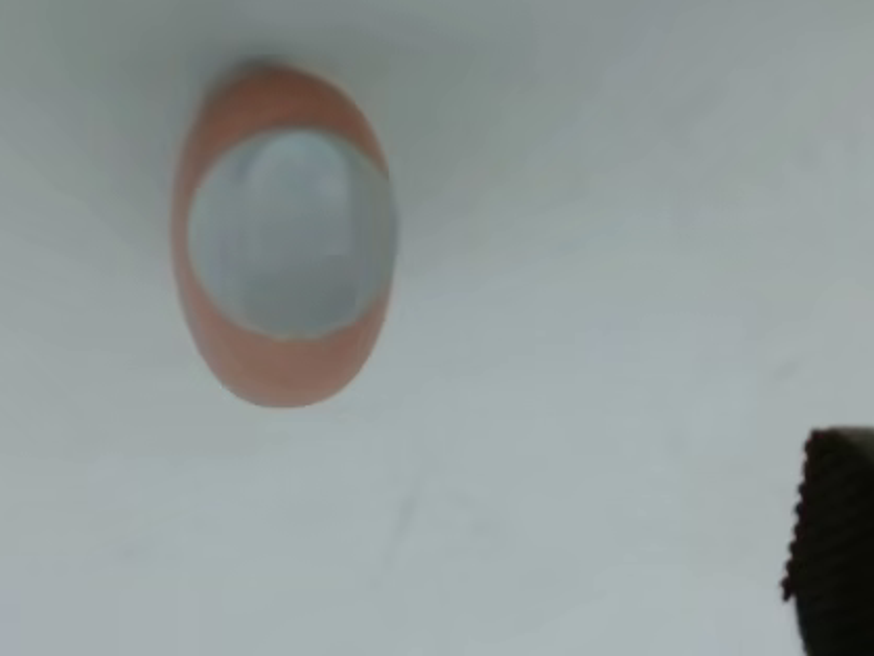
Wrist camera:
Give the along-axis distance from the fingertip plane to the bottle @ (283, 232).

About 4 cm

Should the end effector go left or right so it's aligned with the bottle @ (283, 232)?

Left

